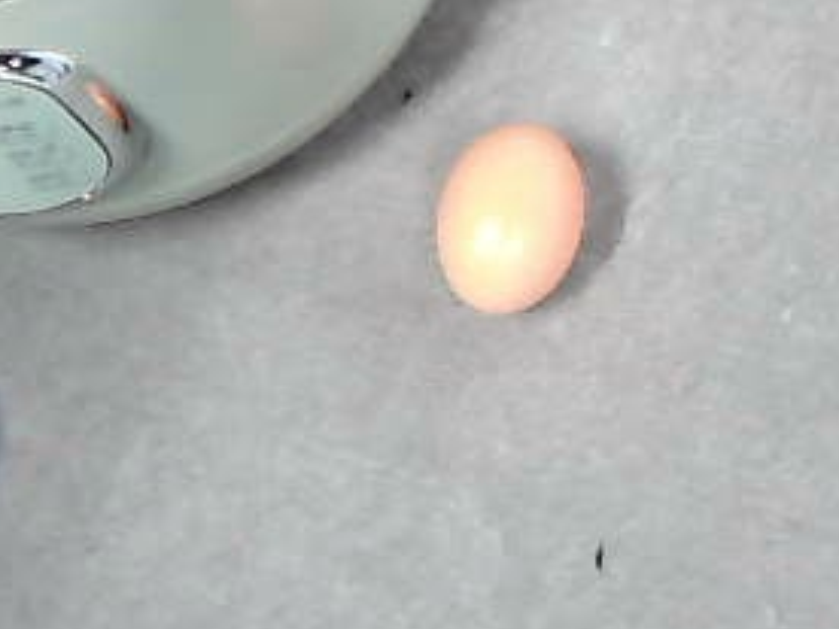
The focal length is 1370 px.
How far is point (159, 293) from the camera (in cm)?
43.8
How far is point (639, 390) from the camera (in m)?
0.395
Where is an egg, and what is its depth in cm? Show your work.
Pixel: (512, 211)
Endpoints: (512, 126), (512, 311)
Apparent span = 311 − 126 = 185 px
True span ≈ 5.5 cm
Depth = focal length × true span ÷ apparent span = 1370 × 5.5 ÷ 185 = 40.7 cm
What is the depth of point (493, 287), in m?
0.388
